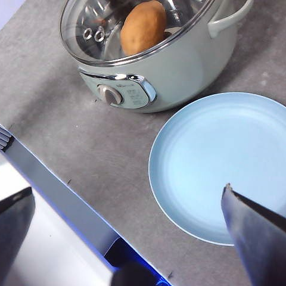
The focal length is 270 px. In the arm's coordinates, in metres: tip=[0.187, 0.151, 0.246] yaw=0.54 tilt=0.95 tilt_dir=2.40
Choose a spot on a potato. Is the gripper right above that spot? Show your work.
Potato: pixel (142, 27)
Spot straight below the gripper: (199, 257)
Error right in the picture: about -0.029 m
Error up in the picture: about 0.290 m
Picture right, in the arm's axes = (cos(yaw), sin(yaw)) = (cos(0.54), sin(0.54)) = (0.858, 0.514)
Picture up, in the arm's axes = (-sin(yaw), cos(yaw)) = (-0.514, 0.858)
Move = error right * picture right + error up * picture up = -0.029 * (0.858, 0.514) + 0.290 * (-0.514, 0.858) = (-0.174, 0.234) m
Goal = tip + move = (0.187, 0.151) + (-0.174, 0.234) = (0.013, 0.385) m
Length of the move = sqrt((-0.174)^2 + 0.234^2) = 0.292 m
Lined up (within 0.02 m)? 0.292 >= 0.02, so no
